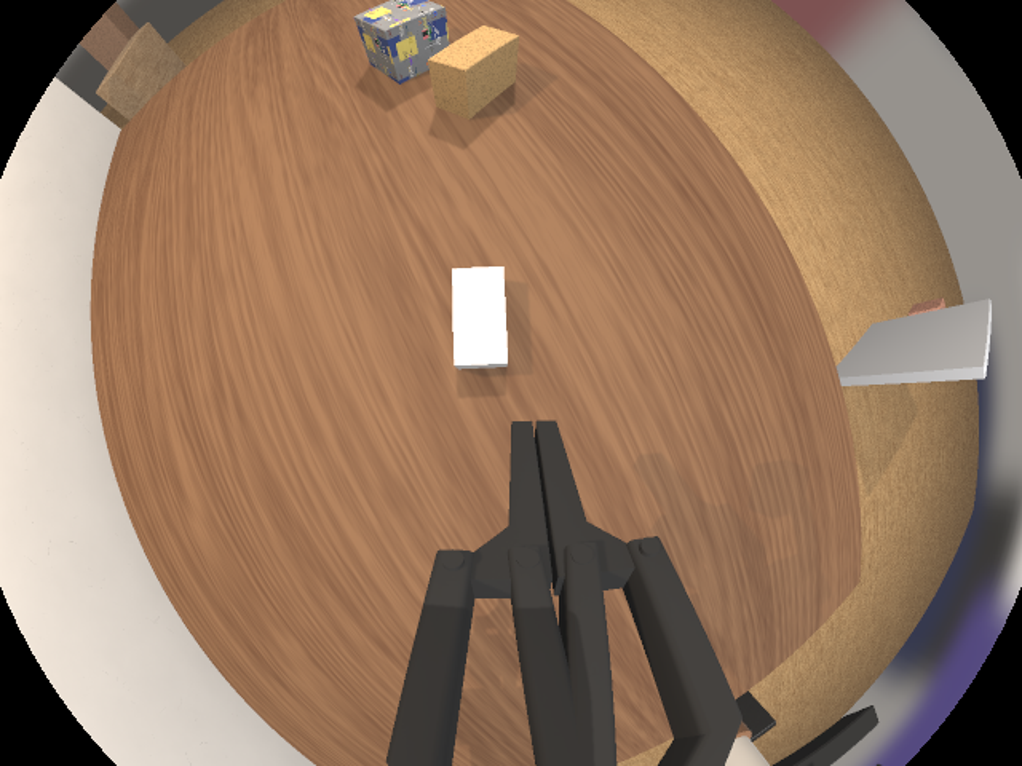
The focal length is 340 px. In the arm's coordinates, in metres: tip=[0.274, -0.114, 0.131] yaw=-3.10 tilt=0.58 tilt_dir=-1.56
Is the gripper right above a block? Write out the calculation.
Block: pixel (479, 318)
Going straight down, the gripper lands at: (514, 414)
Offset right in the image: about -0.021 m
Offset up in the image: about 0.058 m
Image right, in the arm's axes = (cos(yaw), sin(yaw)) = (cos(-3.10), sin(-3.10)) = (-0.999, -0.042)
Image up, in the arm's axes = (-sin(yaw), cos(yaw)) = (0.042, -0.999)
Move = offset right * image right + offset up * image up = -0.021 * (-0.999, -0.042) + 0.058 * (0.042, -0.999) = (0.023, -0.057) m
New position = tip + move = (0.274, -0.114) + (0.023, -0.057) = (0.297, -0.171) m
Length of the move = sqrt(0.023^2 + (-0.057)^2) = 0.061 m
Lined up (within 0.02 m)? 0.061 >= 0.02, so no
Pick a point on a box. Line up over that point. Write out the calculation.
Box: pixel (473, 71)
Going straight down, the gripper lands at: (514, 414)
Offset right in the image: about -0.028 m
Offset up in the image: about 0.252 m
Image right, in the arm's axes = (cos(yaw), sin(yaw)) = (cos(-3.10), sin(-3.10)) = (-0.999, -0.042)
Image up, in the arm's axes = (-sin(yaw), cos(yaw)) = (0.042, -0.999)
Move = offset right * image right + offset up * image up = -0.028 * (-0.999, -0.042) + 0.252 * (0.042, -0.999) = (0.039, -0.251) m
New position = tip + move = (0.274, -0.114) + (0.039, -0.251) = (0.313, -0.365) m
Length of the move = sqrt(0.039^2 + (-0.251)^2) = 0.254 m
Lined up before moving (within 0.02 m)? 0.254 >= 0.02, so no
